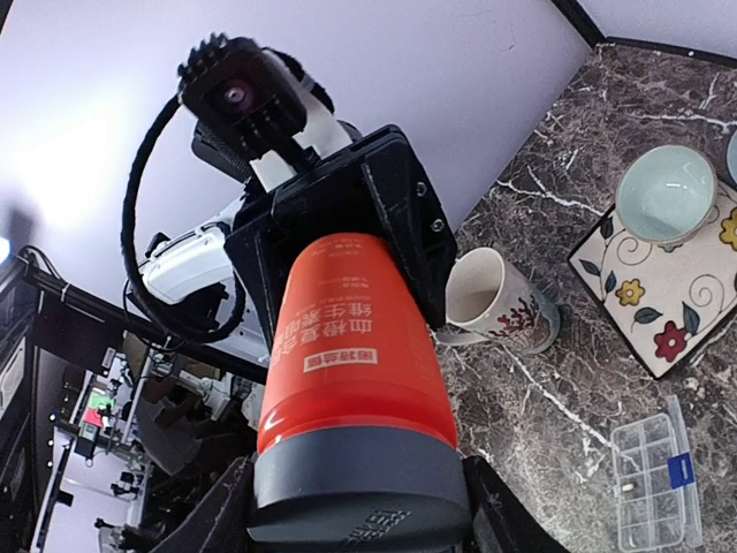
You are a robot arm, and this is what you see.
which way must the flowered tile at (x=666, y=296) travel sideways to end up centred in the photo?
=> Left
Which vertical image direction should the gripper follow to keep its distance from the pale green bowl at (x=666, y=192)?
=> Down
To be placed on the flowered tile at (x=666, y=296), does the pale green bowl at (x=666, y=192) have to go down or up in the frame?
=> Down
